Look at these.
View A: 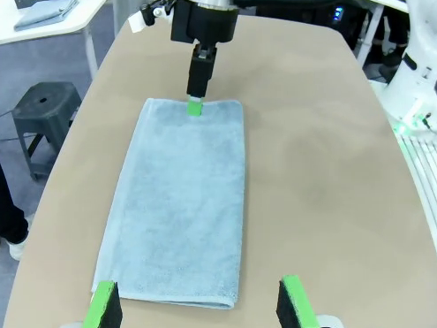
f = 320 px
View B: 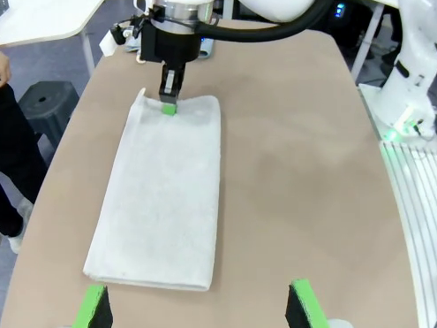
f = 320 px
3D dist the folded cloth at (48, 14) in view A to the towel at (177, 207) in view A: 76.6 cm.
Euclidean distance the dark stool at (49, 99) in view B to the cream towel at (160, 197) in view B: 112.9 cm.
